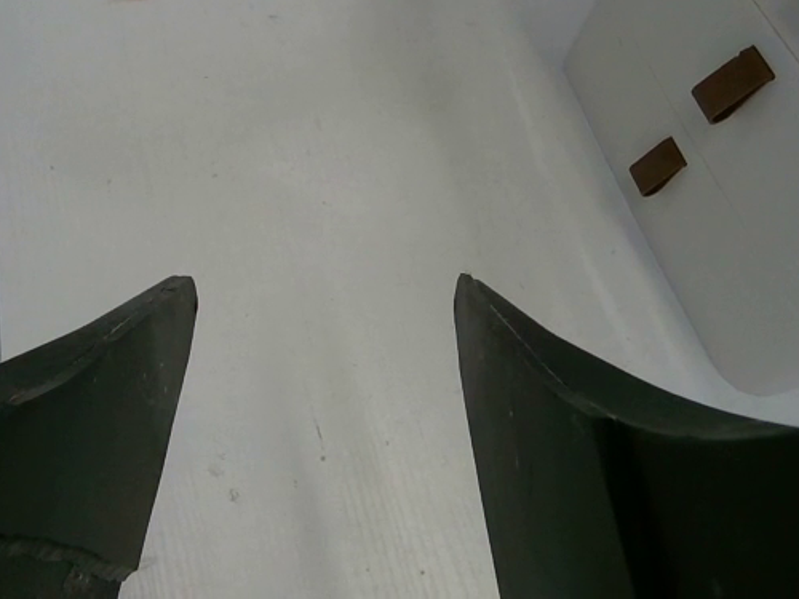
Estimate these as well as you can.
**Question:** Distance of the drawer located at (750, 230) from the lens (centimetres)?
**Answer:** Roughly 31.8 centimetres

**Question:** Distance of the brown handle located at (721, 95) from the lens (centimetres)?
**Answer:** Roughly 30.5 centimetres

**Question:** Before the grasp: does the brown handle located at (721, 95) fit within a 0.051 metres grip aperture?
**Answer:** Yes

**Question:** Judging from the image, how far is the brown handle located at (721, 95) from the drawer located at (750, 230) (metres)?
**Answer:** Roughly 0.072 metres

